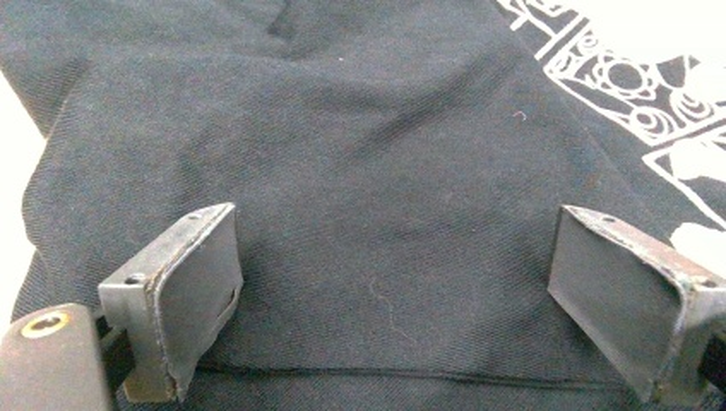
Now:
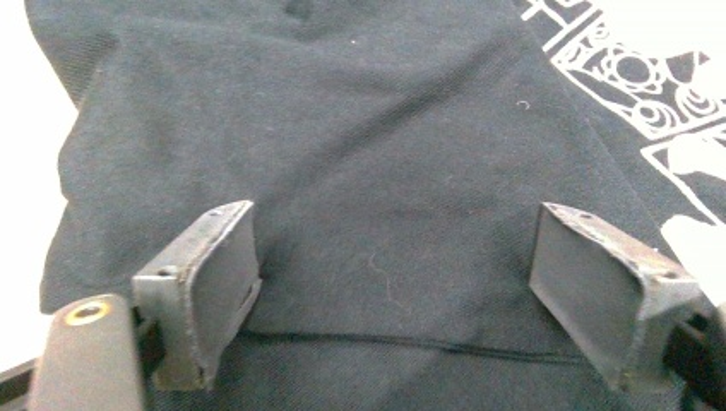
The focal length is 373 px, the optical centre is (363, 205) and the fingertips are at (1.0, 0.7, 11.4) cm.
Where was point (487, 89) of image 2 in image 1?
[482, 102]
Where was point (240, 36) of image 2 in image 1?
[222, 57]
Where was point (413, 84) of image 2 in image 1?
[406, 100]
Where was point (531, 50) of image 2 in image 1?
[525, 59]
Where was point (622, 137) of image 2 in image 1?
[622, 145]
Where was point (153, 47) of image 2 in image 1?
[127, 72]
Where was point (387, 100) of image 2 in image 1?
[380, 117]
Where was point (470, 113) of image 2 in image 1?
[466, 127]
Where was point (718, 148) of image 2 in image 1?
[718, 151]
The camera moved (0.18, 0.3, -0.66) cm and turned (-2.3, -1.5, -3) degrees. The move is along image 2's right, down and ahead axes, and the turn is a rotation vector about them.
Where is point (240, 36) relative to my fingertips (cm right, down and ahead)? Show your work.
In image 1: (222, 57)
Lens distortion: small
Without the rotation = (222, 57) rotated by (2.3, 1.5, 3) degrees = (239, 34)
Shift in y = 34 - 36 = -2 px, too small to triangulate
Estimated depth ~ 13.1 cm
Right of the camera = (x - centre x) * depth / focal length = (240 - 363) * 13.1 / 373 = -4.3 cm
Down from the camera = (y - centre y) * depth / focal length = (36 - 205) * 13.1 / 373 = -5.9 cm
Offset = (right, down, depth) - fingertips = (-4.3, -5.9, 13.1) - (1.0, 0.7, 11.4) = (-5.3, -6.6, 1.7) cm
Between the fingers? no
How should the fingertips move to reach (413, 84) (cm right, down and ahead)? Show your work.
In image 1: (406, 100)
Lens distortion: small
Without the rotation = (406, 100) rotated by (2.3, 1.5, 3) degrees = (422, 86)
Shift in x = 422 - 413 = 9 px, too small to triangulate
Estimated depth ~ 13.0 cm
Right of the camera = (x - centre x) * depth / focal length = (413 - 363) * 13.0 / 373 = 1.7 cm
Down from the camera = (y - centre y) * depth / focal length = (84 - 205) * 13.0 / 373 = -4.2 cm
Offset = (right, down, depth) - fingertips = (1.7, -4.2, 13.0) - (1.0, 0.7, 11.4) = (0.7, -4.9, 1.6) cm
Between the fingers? no
